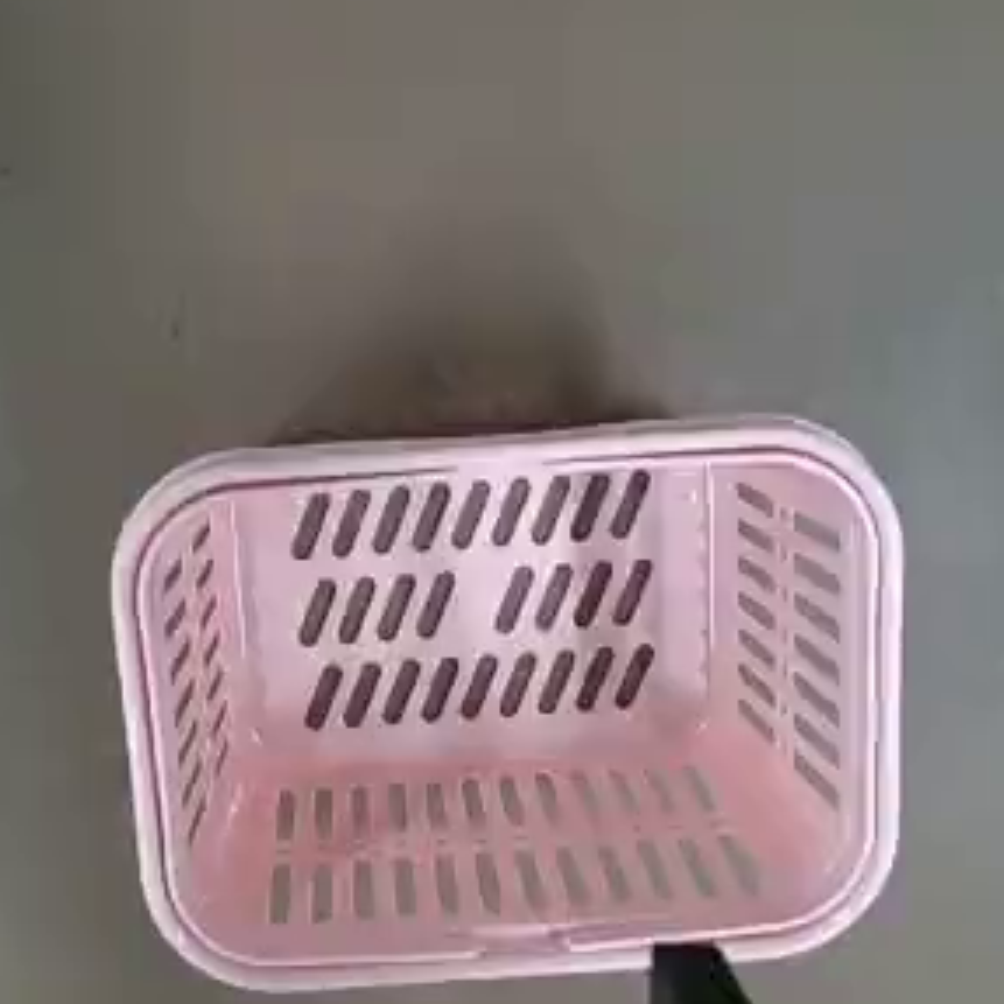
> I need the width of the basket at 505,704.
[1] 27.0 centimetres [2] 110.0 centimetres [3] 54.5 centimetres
[1] 27.0 centimetres
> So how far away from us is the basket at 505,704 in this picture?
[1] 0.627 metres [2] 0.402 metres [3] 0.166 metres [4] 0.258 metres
[1] 0.627 metres
